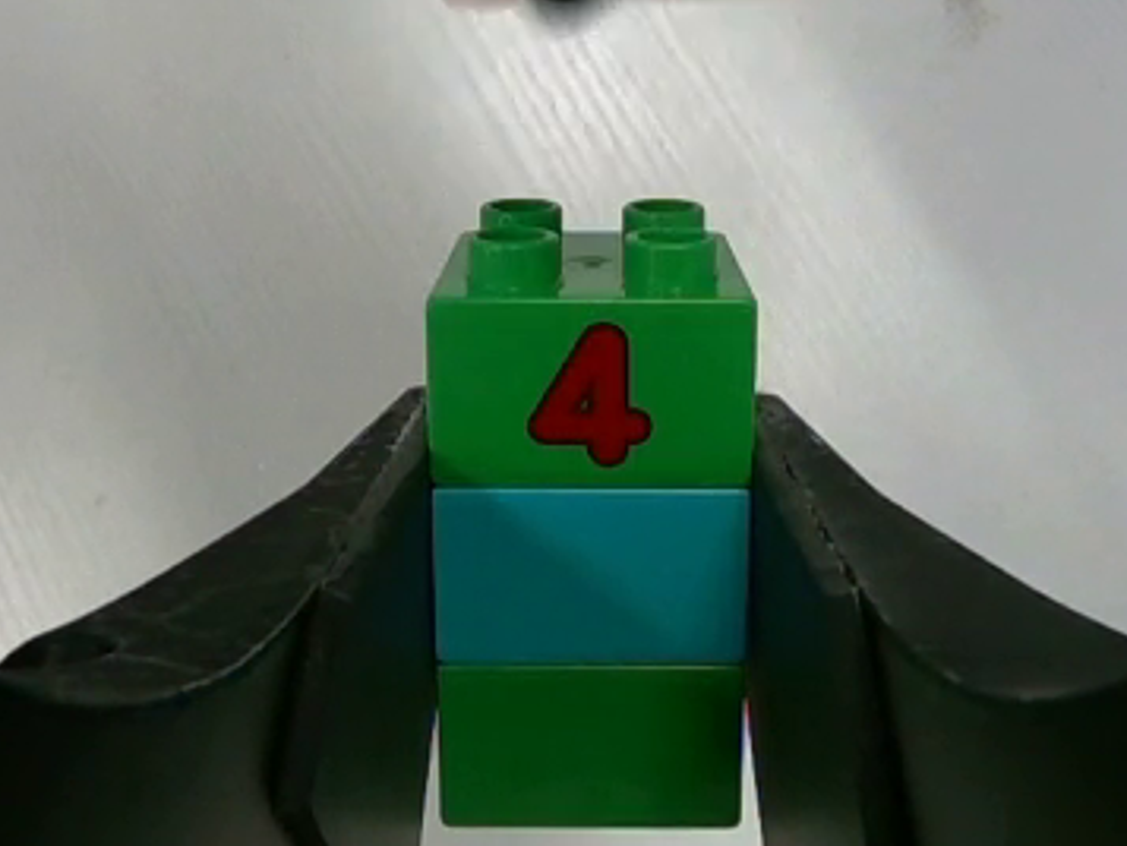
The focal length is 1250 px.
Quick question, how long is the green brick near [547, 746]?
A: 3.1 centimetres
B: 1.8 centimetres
A
